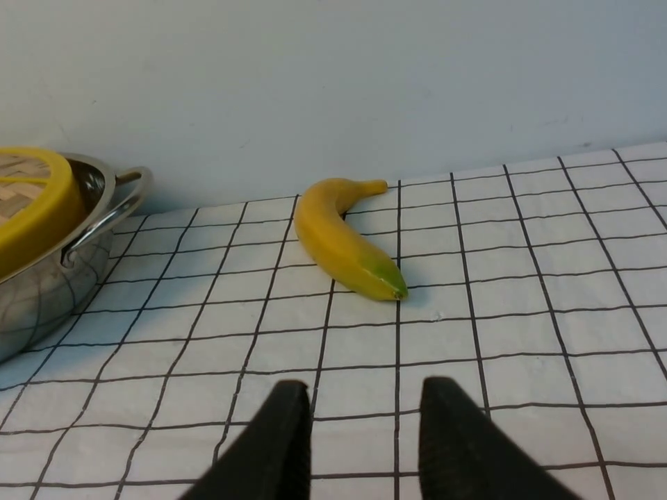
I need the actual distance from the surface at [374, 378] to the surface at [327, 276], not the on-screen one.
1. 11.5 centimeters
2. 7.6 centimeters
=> 1
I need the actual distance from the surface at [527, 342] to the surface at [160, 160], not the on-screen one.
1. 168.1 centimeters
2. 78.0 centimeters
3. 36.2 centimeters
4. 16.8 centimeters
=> 3
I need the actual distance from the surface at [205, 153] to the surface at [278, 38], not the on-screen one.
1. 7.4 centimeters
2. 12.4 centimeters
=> 2
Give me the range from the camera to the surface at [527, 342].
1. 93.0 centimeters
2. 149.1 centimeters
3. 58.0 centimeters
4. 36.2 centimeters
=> 4
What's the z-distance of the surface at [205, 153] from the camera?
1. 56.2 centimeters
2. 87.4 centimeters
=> 1
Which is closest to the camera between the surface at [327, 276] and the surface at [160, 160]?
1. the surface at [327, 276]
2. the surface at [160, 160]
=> 1
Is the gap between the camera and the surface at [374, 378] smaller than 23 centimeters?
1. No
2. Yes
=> 1
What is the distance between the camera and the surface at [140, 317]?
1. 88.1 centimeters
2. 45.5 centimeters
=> 2
